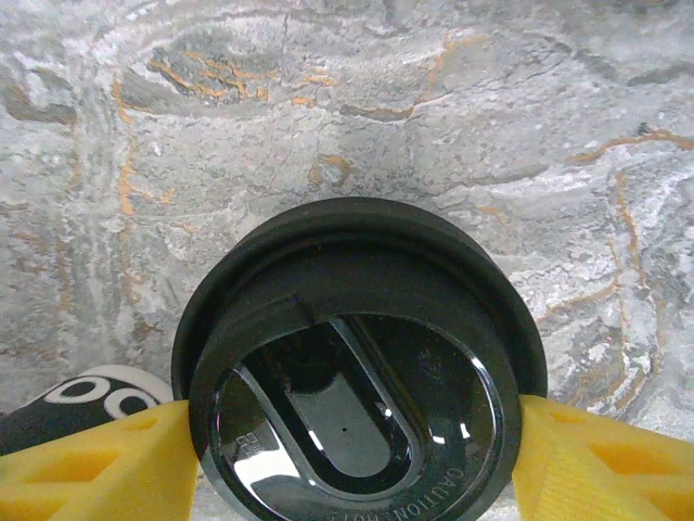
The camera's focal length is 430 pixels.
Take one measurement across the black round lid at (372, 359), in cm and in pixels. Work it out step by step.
Actual span ≈ 8.5 cm
Endpoints: (172, 359), (543, 359)
Span in pixels = 543 - 172 = 371 px
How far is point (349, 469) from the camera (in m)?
0.092
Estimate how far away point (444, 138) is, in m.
0.140
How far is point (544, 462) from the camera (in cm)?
7.5
